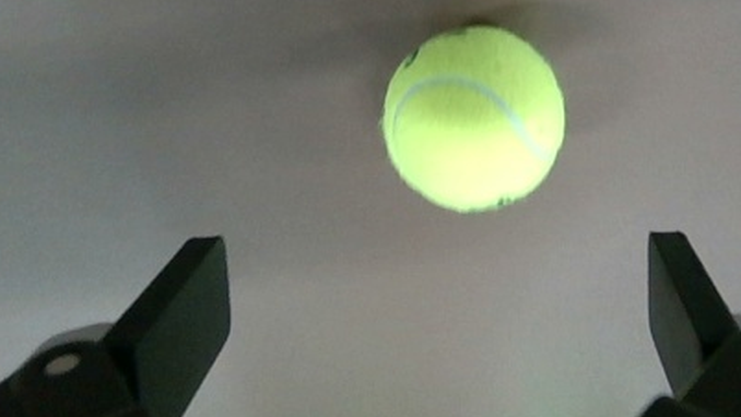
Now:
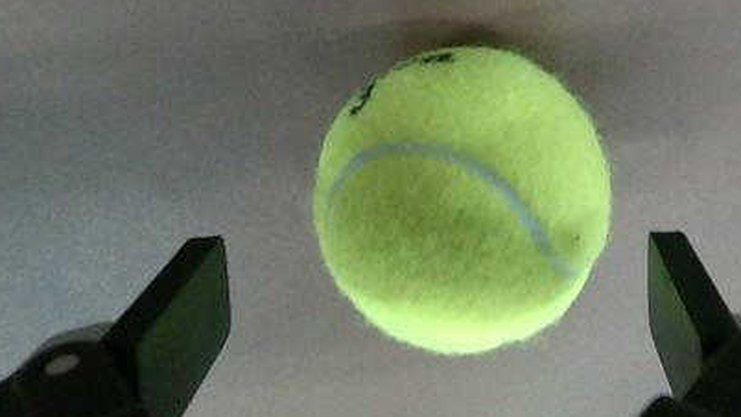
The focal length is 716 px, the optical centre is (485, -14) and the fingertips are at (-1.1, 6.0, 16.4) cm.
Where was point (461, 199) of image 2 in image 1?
[472, 105]
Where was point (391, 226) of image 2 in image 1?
[433, 121]
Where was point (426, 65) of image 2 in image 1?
[449, 36]
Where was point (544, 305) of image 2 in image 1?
[526, 175]
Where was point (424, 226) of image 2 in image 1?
[452, 120]
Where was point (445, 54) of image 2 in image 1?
[460, 30]
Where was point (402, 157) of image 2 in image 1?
[437, 86]
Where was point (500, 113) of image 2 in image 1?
[494, 59]
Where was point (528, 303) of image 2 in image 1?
[515, 172]
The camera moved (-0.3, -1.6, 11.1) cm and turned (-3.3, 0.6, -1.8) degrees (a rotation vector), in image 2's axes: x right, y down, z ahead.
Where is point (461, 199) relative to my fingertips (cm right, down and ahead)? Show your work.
Match in image 1: (472, 105)
Lens distortion: small
Corrected for the turn = (472, 105) rotated by (3.3, -0.6, 1.8) degrees = (462, 62)
Parallax in y = 62 - 199 = -137 px
Pixels from centre = 62 - (-14) = 76 px
Depth = (focal length · move down - pixels from centre · move ahead) / parallax = (716 · (-1.6) - 76 · 11.1) / (-137) = (-1145.6 - 843.6) / (-137) = -1989.2 / (-137) = 14.5 cm
Right of the camera = (x - centre x) · depth / focal length = (461 - 485) · 14.5 / 716 = -0.5 cm
Down from the camera = (y - centre y) · depth / focal length = (199 - (-14)) · 14.5 / 716 = 4.3 cm
Offset = (right, down, depth) - fingertips = (-0.5, 4.3, 14.5) - (-1.1, 6.0, 16.4) = (0.6, -1.7, -1.9) cm
Is that point where the fingertips would close? no
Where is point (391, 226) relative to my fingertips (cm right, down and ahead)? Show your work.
Match in image 1: (433, 121)
Lens distortion: small
Corrected for the turn = (433, 121) rotated by (3.3, -0.6, 1.8) degrees = (422, 77)
Parallax in y = 77 - 226 = -149 px
Pixels from centre = 77 - (-14) = 91 px
Depth = (focal length · move down - pixels from centre · move ahead) / parallax = (716 · (-1.6) - 91 · 11.1) / (-149) = (-1145.6 - 1010.1) / (-149) = -2155.7 / (-149) = 14.5 cm
Right of the camera = (x - centre x) · depth / focal length = (391 - 485) · 14.5 / 716 = -1.9 cm
Down from the camera = (y - centre y) · depth / focal length = (226 - (-14)) · 14.5 / 716 = 4.9 cm
Offset = (right, down, depth) - fingertips = (-1.9, 4.9, 14.5) - (-1.1, 6.0, 16.4) = (-0.8, -1.1, -1.9) cm
Is that point where the fingertips would close? maybe
